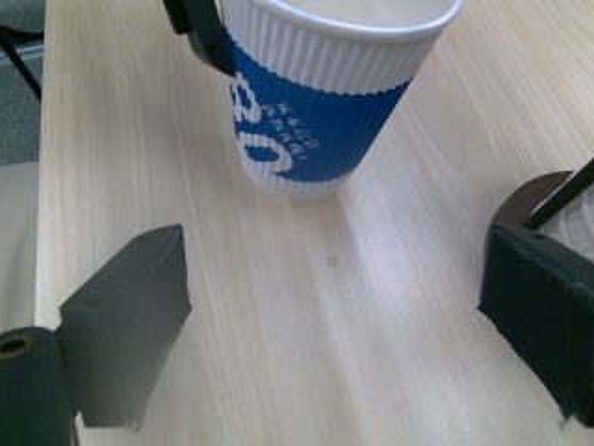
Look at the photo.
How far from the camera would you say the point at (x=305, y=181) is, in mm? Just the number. 182
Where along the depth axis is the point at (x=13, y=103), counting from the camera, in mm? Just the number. 1068
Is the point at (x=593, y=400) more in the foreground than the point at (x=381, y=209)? Yes
